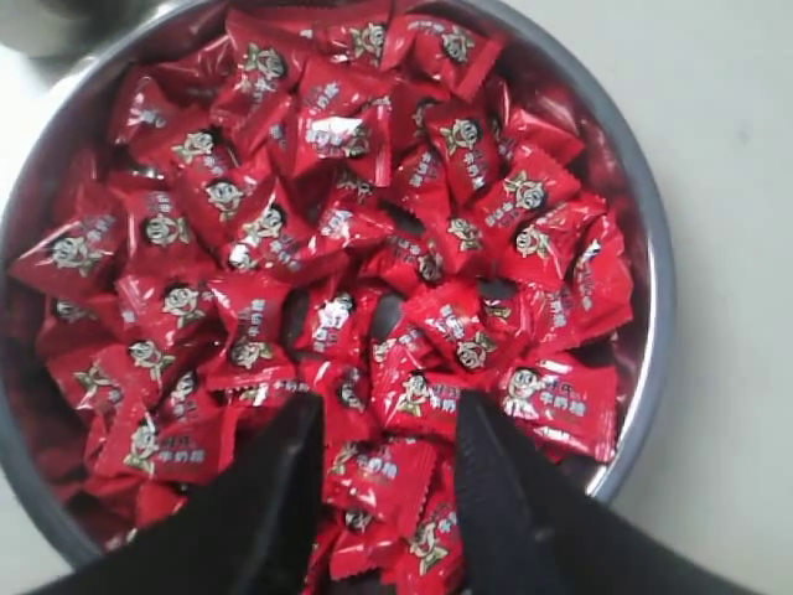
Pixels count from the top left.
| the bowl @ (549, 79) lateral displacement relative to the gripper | right by 2.3 inches |
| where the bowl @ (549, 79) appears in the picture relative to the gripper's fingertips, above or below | above |
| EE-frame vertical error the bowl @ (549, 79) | up by 2.3 inches |
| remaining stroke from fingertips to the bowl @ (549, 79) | 5.3 inches |
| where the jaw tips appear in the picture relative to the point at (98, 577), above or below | above |
